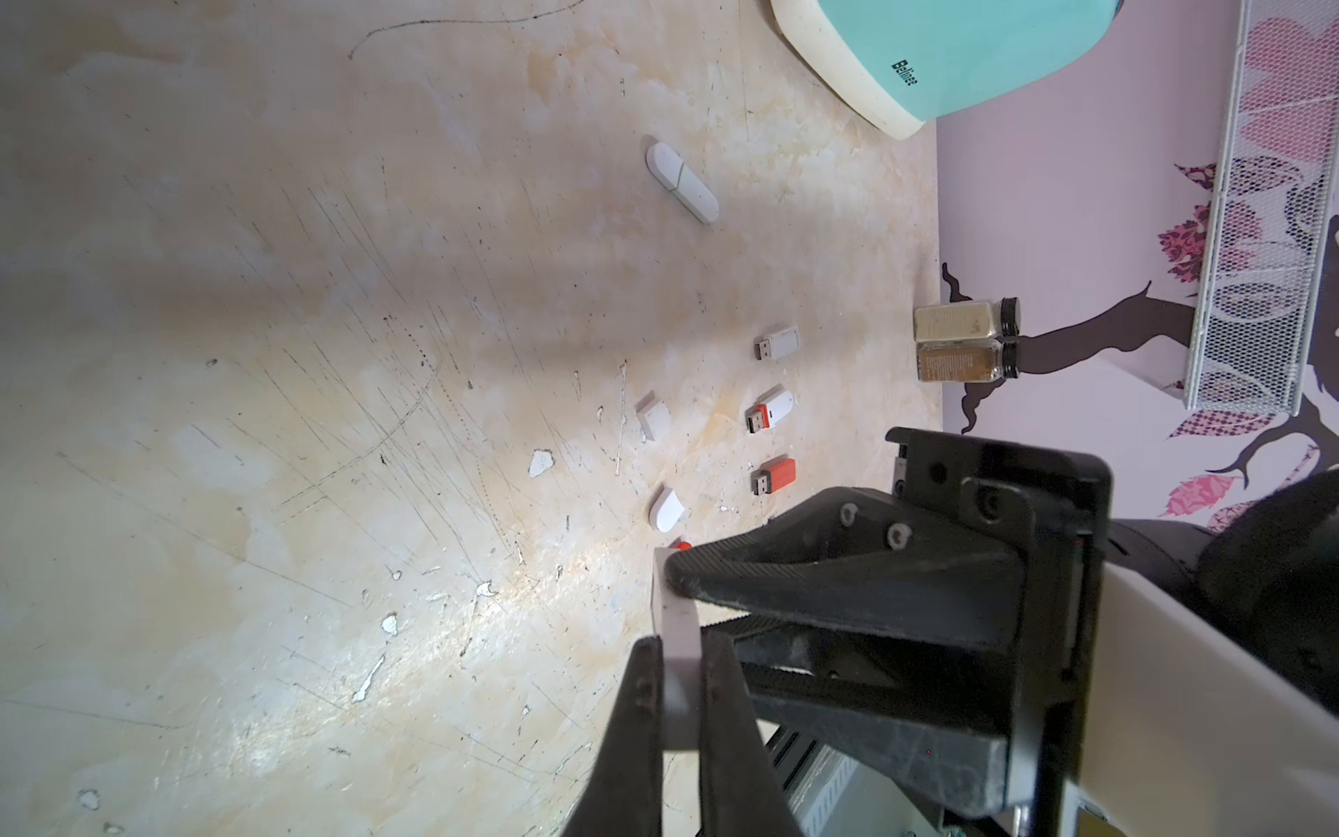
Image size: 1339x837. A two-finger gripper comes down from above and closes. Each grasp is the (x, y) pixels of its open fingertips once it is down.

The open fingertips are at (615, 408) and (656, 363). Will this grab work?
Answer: No

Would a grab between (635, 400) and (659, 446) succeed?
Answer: Yes

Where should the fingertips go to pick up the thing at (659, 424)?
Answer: [[630, 441], [671, 400]]

